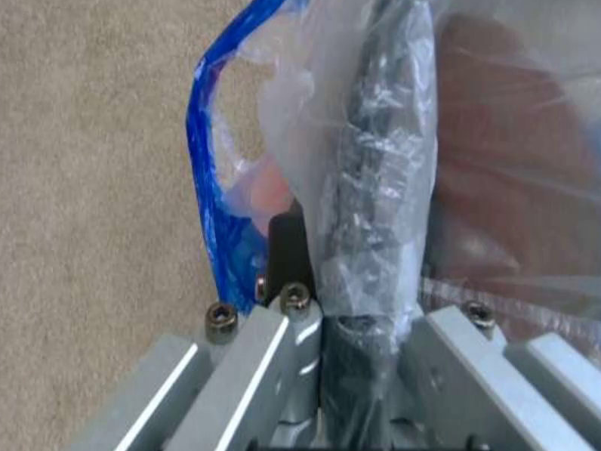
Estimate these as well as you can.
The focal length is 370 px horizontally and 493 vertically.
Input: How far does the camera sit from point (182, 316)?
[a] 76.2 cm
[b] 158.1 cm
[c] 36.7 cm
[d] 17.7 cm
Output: c
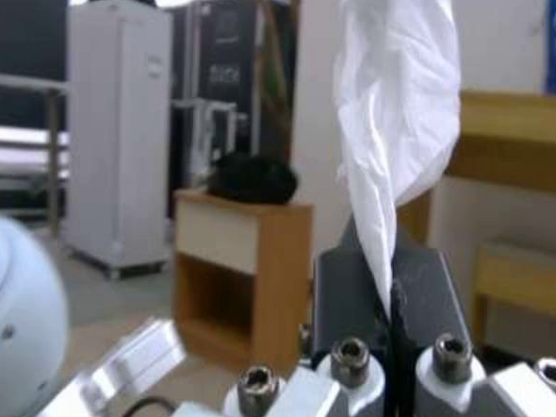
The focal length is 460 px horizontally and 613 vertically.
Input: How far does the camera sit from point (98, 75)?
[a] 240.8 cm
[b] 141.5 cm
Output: a
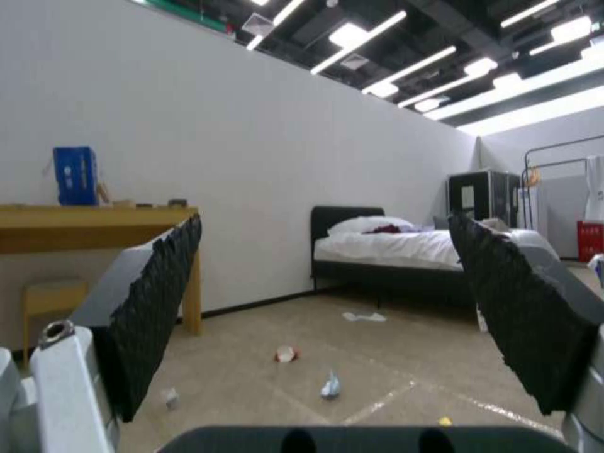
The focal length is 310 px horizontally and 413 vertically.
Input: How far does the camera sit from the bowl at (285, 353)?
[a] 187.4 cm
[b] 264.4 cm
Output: a
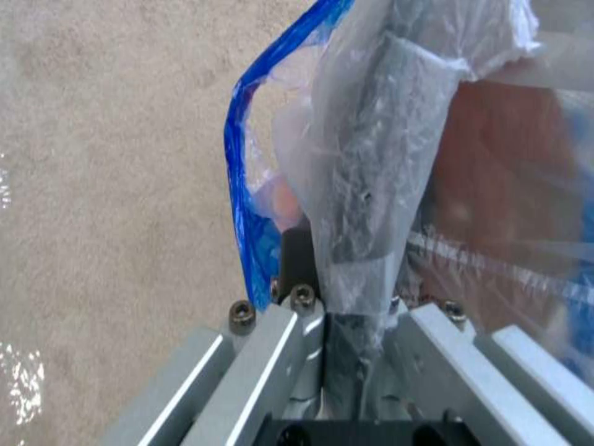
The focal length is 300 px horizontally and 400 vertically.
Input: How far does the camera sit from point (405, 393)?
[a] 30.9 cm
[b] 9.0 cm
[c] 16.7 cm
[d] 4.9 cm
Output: b
